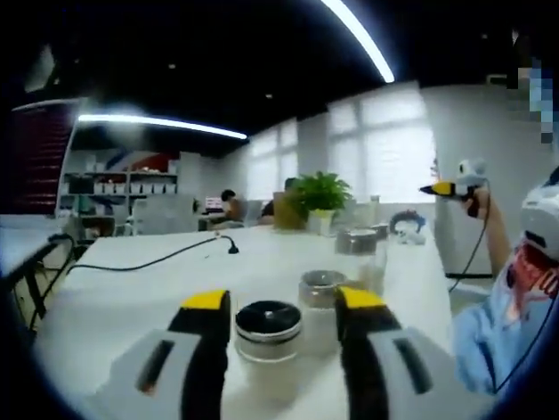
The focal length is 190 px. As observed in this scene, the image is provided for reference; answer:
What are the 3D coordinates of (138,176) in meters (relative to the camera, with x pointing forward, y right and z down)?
(3.825, -3.768, -0.888)

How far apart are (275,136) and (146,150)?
3.660 m

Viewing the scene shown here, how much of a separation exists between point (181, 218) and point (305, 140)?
2.690 meters

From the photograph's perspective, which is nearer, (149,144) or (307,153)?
(307,153)

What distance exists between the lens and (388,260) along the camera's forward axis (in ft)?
1.457

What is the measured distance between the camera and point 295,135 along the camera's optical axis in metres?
3.455

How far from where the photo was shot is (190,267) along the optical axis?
0.426 metres

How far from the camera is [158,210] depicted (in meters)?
1.302

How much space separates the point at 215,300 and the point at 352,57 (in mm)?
2813

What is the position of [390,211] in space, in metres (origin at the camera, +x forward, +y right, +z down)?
(2.162, 1.480, 0.026)

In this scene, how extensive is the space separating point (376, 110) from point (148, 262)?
9.994 feet

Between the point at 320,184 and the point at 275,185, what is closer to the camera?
the point at 320,184

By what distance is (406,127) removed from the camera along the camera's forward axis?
6.301ft

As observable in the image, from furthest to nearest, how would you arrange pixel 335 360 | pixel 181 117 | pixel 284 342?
pixel 181 117
pixel 335 360
pixel 284 342

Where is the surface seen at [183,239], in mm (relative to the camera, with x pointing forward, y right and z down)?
(825, -475, 146)

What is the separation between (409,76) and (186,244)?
3245mm

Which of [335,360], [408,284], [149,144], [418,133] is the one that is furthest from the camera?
[149,144]

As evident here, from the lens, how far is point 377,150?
2.296 meters

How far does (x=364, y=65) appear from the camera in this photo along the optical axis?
1829 mm

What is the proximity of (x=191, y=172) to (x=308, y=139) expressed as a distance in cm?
360.2

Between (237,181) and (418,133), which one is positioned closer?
(418,133)

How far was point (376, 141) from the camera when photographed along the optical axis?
2.298m

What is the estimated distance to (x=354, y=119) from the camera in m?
2.515
